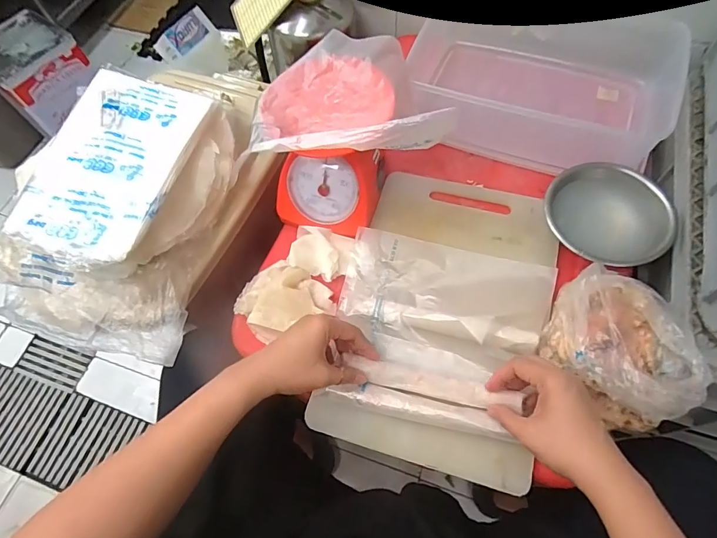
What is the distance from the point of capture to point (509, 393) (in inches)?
18.06

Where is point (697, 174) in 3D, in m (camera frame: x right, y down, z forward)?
(0.461, -0.129, 0.568)

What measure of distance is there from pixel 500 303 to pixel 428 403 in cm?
14.7

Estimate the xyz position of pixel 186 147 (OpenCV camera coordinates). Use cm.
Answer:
(-23.1, -16.4, 56.1)

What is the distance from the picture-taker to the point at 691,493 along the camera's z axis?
20.45 inches

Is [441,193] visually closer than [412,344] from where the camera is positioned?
No

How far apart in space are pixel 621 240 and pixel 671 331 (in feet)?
0.460

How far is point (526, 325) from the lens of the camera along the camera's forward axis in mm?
505

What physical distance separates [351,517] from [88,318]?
1.365 ft

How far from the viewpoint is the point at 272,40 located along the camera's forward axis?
803mm

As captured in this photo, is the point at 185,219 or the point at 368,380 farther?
the point at 185,219

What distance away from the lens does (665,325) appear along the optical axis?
1.512 feet

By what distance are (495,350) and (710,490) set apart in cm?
30.4

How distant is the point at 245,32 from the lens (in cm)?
78.8

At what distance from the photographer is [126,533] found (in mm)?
330

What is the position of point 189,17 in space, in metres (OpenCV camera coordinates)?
(-0.392, -0.585, 0.971)

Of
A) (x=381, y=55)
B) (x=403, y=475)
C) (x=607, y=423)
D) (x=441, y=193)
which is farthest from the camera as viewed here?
(x=403, y=475)

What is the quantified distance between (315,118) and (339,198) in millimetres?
116

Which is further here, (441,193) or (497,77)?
(497,77)

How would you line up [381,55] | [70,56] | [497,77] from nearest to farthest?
1. [381,55]
2. [497,77]
3. [70,56]

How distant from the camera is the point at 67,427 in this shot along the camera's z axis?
109.3 cm

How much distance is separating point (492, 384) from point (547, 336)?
0.106 meters

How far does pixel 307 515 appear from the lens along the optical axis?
0.470 meters
